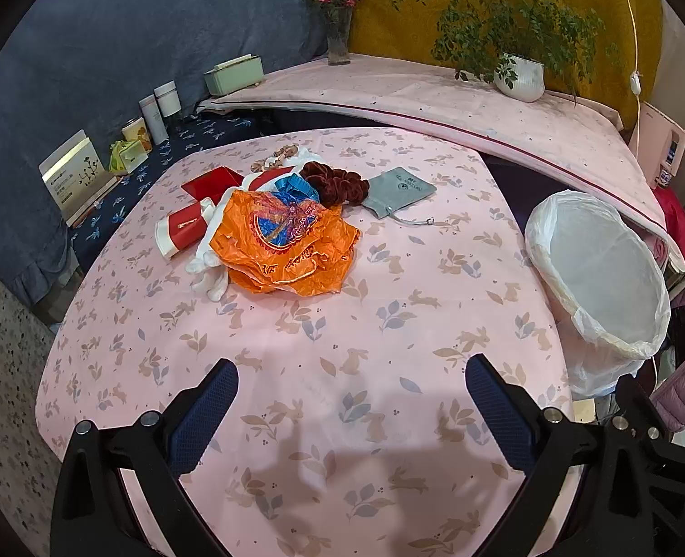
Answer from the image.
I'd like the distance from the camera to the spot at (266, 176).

Estimated at 32.7 centimeters.

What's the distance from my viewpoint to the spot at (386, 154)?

That's 41.8 centimeters.

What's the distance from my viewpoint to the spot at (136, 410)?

19.6 centimeters.

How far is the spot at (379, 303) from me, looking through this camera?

About 24.8 centimeters.

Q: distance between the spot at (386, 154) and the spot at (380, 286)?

Estimated: 26.4 centimeters.

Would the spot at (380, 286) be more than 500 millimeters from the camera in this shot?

No.

